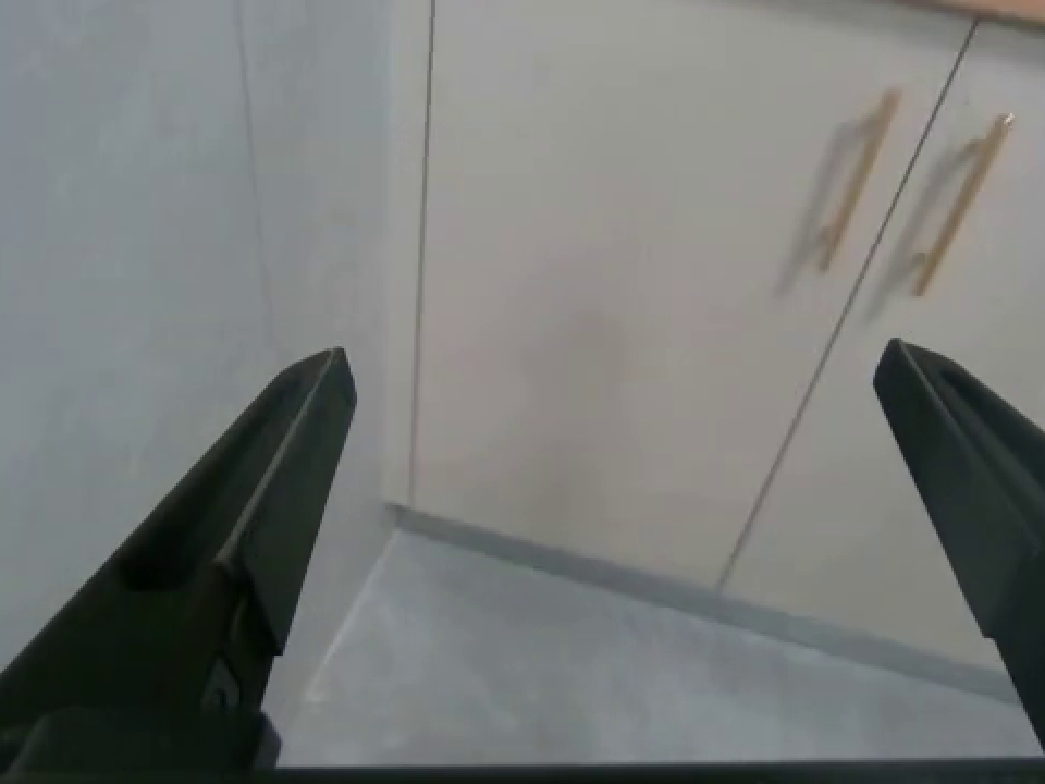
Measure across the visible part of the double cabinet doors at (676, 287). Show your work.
Real size ~ 40.4 cm
Edge pixels: (425, 274), (847, 297)
Apparent size = sqrt((847 - 425)**2 + (297 - 274)**2) = 423 px
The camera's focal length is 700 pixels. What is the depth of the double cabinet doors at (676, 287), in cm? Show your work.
Distance from the camera = focal length * real size / apparent size = 700 * 40.4 / 423 = 66.9 cm
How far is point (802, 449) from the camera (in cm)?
73.8
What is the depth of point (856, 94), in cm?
53.7
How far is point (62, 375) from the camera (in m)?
0.337
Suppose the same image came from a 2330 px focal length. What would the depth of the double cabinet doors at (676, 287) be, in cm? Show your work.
Distance from the camera = focal length * real size / apparent size = 2330 * 40.4 / 423 = 222.5 cm
